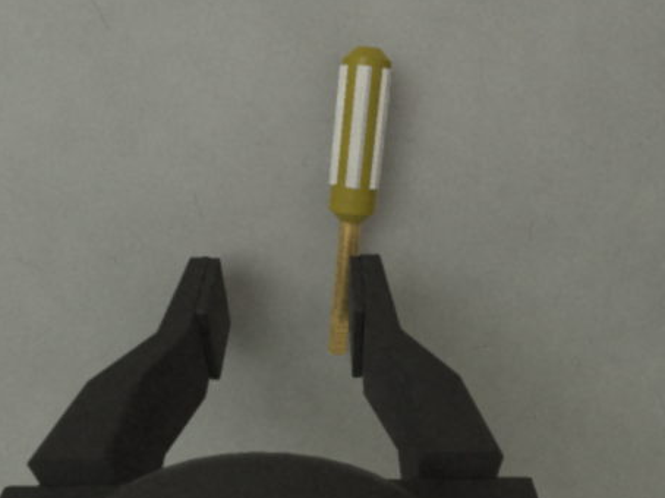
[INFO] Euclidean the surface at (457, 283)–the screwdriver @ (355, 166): 2 in
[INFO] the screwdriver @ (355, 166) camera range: 5 in
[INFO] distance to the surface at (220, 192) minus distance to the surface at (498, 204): -1 in
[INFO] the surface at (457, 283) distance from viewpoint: 6 in
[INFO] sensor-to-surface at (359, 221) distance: 5 in
